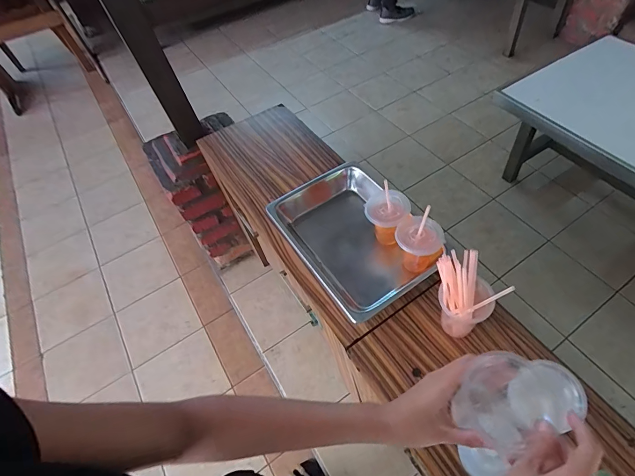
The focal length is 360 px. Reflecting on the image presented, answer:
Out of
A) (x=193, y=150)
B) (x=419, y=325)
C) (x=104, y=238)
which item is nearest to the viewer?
(x=419, y=325)

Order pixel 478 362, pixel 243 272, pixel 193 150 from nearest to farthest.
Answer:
pixel 478 362
pixel 193 150
pixel 243 272

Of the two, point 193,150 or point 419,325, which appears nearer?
point 419,325

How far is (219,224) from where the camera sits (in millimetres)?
1351

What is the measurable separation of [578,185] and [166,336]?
1867 mm

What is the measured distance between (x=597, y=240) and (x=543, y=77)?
0.680 meters

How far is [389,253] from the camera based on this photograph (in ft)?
2.656

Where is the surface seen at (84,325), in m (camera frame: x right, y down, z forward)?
(-0.917, 0.351, 1.544)

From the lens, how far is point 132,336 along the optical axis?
4.892 ft

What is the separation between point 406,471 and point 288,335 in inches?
22.28

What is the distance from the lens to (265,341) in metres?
1.312

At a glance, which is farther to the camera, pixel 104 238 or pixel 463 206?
pixel 104 238

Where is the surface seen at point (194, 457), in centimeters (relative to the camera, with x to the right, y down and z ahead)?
(-11.9, 21.8, 37.0)

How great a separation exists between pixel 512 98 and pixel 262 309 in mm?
1244

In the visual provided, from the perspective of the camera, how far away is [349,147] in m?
1.823

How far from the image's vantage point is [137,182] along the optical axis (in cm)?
186.5

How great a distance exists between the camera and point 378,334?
0.678 m

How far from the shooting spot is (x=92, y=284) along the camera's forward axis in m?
1.615

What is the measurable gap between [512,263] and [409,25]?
1930mm

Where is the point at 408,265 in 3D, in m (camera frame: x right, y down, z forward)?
(0.198, 0.059, 0.748)

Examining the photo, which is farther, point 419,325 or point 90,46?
point 90,46

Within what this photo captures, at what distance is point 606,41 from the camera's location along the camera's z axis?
1.220 meters

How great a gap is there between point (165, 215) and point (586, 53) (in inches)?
75.33
